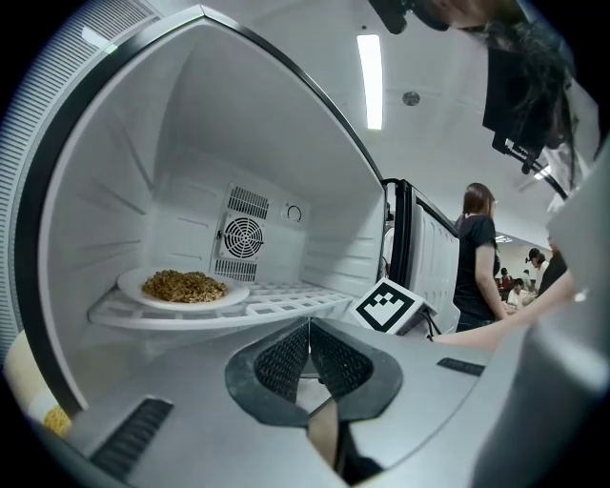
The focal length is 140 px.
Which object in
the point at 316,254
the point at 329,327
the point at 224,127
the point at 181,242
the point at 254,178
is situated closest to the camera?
the point at 329,327

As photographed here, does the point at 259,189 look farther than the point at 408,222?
Yes

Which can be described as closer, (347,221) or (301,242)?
(347,221)

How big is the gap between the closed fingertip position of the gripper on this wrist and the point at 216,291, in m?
0.107

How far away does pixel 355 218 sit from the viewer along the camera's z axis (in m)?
0.303

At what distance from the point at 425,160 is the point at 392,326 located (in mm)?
2959

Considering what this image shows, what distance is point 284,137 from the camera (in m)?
0.171

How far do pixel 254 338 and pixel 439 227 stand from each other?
492mm

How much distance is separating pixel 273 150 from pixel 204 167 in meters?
0.129

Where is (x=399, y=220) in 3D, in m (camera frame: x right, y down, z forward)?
(0.182, -0.048, 0.251)

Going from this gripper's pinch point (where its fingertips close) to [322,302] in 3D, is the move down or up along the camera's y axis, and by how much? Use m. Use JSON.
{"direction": "down", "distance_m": 0.039}

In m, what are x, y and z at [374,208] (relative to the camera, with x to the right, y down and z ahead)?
(0.141, -0.077, 0.280)

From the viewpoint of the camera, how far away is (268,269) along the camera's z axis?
32.7cm

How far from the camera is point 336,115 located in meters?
0.138

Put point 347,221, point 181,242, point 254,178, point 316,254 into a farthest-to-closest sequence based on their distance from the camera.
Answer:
1. point 316,254
2. point 347,221
3. point 254,178
4. point 181,242

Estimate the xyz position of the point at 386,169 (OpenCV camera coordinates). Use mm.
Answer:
(1462, -1394, 2256)

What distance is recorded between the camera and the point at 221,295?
0.440 ft

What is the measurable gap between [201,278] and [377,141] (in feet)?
11.070

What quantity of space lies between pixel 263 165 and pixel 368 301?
10.89 inches

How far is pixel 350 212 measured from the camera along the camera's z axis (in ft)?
1.030

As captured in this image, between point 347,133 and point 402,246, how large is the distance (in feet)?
0.695

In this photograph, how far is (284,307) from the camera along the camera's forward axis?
0.173m

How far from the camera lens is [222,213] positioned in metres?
0.245

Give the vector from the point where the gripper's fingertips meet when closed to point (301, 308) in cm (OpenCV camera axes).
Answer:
(-1.4, 3.0, 7.2)

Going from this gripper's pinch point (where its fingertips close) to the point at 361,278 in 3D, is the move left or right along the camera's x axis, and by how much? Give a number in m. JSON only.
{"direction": "right", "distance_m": 0.103}

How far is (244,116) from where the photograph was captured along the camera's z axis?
133 millimetres
